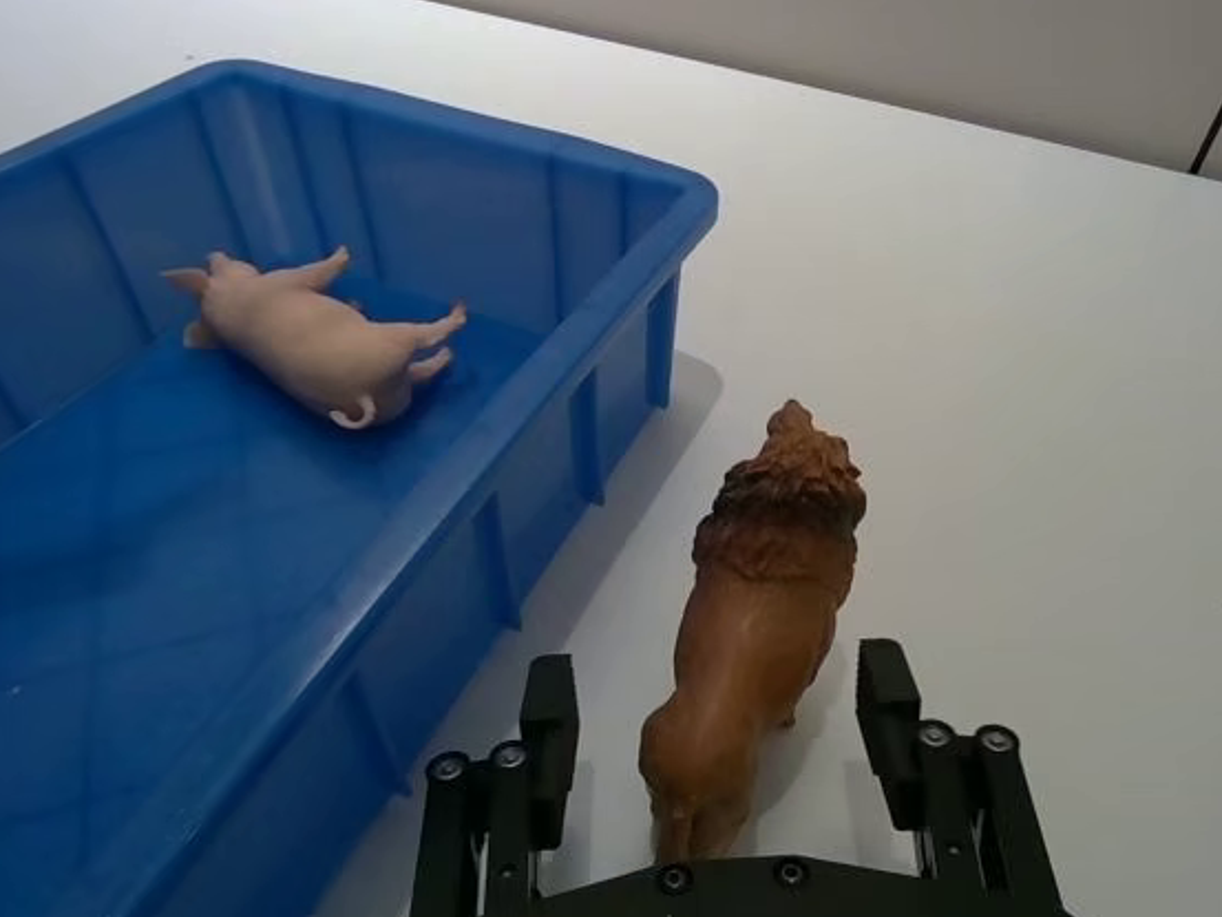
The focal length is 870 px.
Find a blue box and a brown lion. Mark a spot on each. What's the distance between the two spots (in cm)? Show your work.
Blue box: at (246, 597), depth ≈ 22.1 cm
Brown lion: at (776, 549), depth ≈ 17.6 cm
Difference across the image ≈ 13.2 cm
Depth difference = 22.1 − 17.6 = 4.5 cm
Straight-line distance = √(difference across the image² + depth difference²) = √(13.2² + 4.5²) = 13.9 cm
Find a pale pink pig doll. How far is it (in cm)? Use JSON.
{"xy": [345, 365], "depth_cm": 24.9}
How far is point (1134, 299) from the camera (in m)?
0.355
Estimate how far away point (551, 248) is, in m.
0.279
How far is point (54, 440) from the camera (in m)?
0.251
